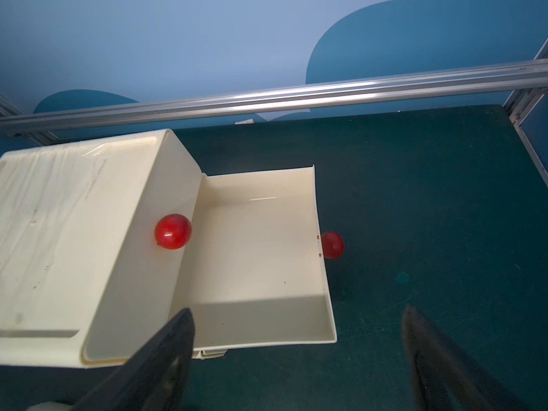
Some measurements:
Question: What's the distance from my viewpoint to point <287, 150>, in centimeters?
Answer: 48.8 centimeters

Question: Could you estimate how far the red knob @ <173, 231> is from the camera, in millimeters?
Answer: 226 millimeters

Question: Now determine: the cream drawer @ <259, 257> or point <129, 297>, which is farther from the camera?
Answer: the cream drawer @ <259, 257>

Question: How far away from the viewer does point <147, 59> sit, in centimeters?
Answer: 48.0 centimeters

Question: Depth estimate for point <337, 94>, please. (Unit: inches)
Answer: 17.3 inches

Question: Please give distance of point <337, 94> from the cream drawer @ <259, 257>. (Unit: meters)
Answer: 0.332 meters

